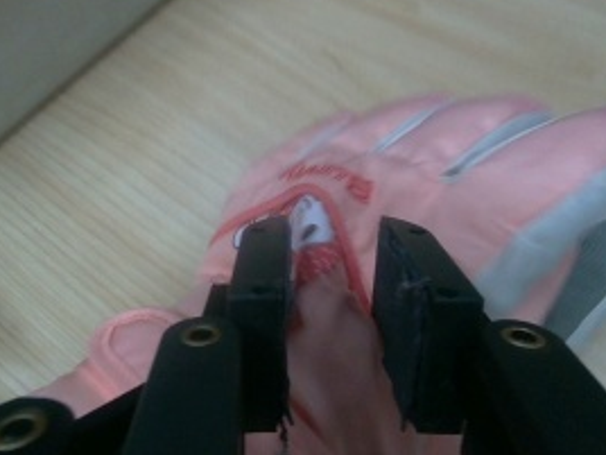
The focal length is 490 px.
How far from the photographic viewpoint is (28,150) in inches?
9.68

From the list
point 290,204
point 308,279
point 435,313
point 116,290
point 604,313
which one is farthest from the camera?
point 116,290

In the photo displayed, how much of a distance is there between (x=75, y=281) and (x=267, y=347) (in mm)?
162

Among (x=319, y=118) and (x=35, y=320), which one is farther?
(x=319, y=118)

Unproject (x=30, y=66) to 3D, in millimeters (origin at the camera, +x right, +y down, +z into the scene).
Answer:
(-135, -80, 239)

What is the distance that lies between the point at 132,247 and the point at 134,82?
0.102 m

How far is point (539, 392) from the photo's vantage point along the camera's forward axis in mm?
58

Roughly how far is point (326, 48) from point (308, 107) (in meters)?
0.043

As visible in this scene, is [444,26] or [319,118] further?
[444,26]

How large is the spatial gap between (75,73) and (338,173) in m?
0.181

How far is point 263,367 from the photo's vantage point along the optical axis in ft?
0.249

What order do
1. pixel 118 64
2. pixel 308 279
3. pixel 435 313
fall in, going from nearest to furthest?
pixel 435 313 → pixel 308 279 → pixel 118 64

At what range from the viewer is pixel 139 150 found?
242mm

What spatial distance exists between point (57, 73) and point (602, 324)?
10.94 inches

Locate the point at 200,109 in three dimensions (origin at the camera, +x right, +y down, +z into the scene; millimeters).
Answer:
(-53, -61, 253)

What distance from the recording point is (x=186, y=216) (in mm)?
222

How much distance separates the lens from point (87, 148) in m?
0.245

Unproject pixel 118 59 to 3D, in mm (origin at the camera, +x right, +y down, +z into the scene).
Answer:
(-104, -95, 275)

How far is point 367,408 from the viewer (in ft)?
0.375

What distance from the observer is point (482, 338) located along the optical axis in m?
0.071

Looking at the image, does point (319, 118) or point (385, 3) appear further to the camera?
point (385, 3)

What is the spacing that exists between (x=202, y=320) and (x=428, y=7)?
10.42 inches

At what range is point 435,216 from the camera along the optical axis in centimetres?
14.7
